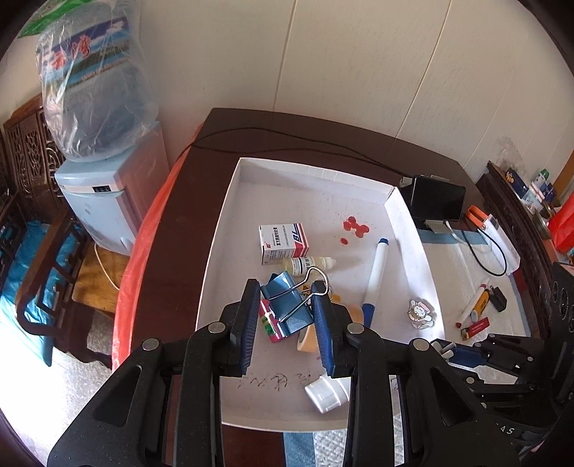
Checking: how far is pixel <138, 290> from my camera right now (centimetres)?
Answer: Depth: 20.1 centimetres.
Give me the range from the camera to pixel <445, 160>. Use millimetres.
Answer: Around 566 millimetres.
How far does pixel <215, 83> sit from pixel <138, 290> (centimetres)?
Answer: Around 51.6 centimetres, point to point.
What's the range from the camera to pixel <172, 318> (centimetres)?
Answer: It's 19.0 centimetres away.
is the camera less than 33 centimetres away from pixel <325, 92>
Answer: no
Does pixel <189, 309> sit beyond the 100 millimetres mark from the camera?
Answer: yes
